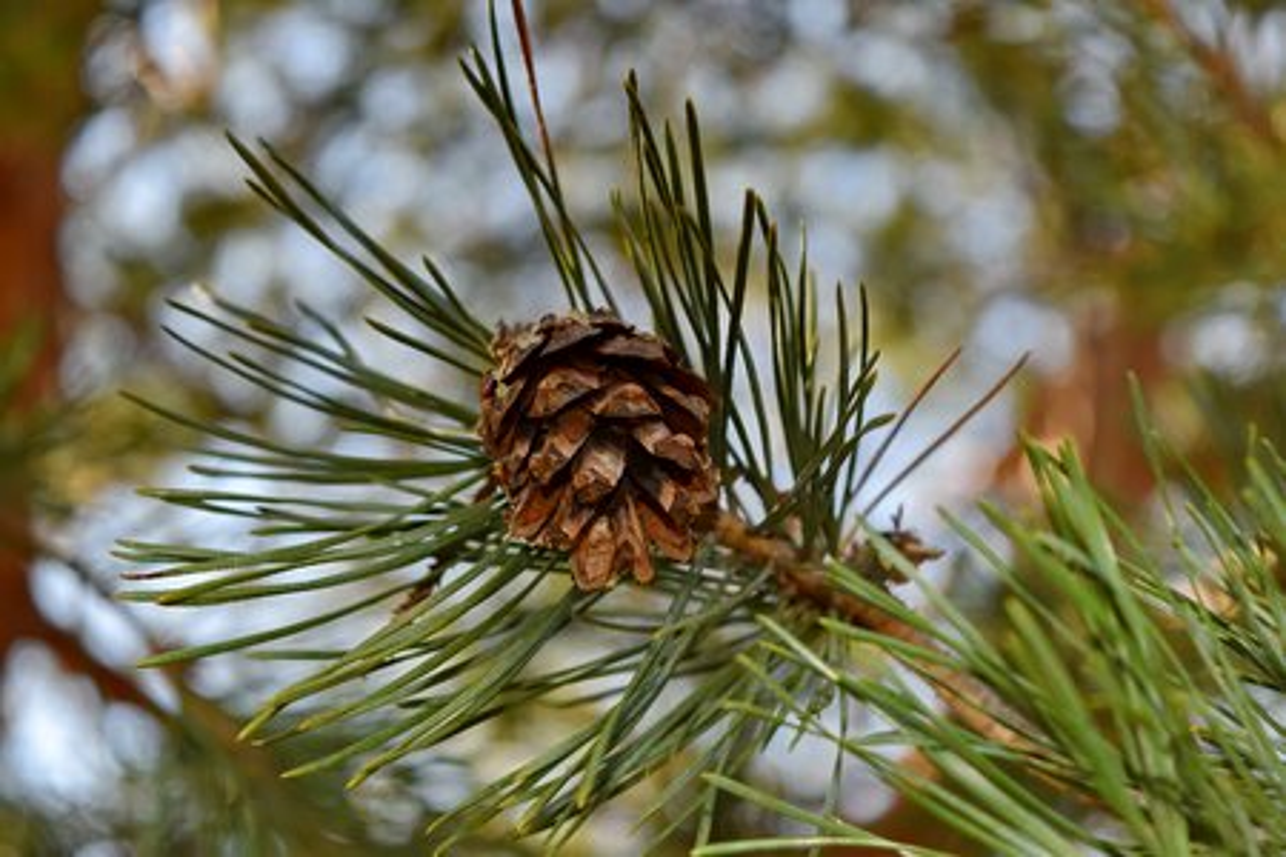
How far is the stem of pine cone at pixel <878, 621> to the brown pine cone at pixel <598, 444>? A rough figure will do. I'd say 6 cm.
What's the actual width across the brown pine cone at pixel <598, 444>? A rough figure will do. The brown pine cone at pixel <598, 444>: about 3 cm.
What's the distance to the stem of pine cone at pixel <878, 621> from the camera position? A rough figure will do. Looks like 41 cm.
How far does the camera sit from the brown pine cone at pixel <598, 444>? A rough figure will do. It's about 38 cm away.
